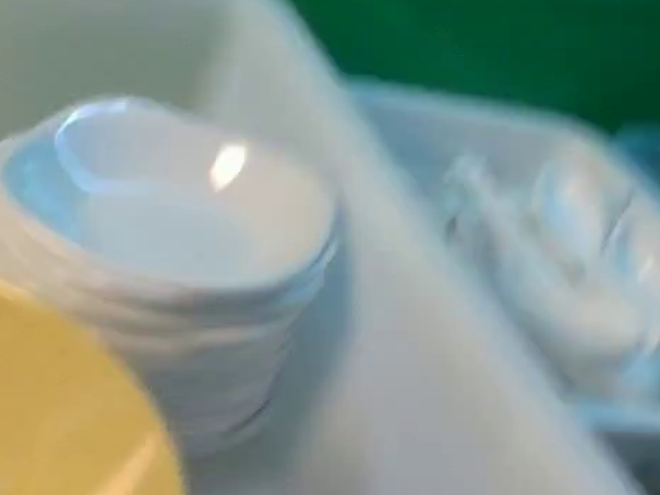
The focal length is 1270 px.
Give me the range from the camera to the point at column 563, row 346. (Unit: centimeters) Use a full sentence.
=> From the lens, the point at column 563, row 346 is about 55.0 cm away.
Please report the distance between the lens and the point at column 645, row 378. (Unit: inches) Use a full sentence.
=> The point at column 645, row 378 is at a depth of 21.8 in.
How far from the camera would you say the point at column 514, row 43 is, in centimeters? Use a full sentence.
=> The camera sees the point at column 514, row 43 at a depth of 76.9 cm.
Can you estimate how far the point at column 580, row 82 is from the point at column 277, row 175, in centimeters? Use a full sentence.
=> The actual distance between the point at column 277, row 175 and the point at column 580, row 82 is close to 37.2 cm.
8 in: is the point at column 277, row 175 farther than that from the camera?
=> Yes
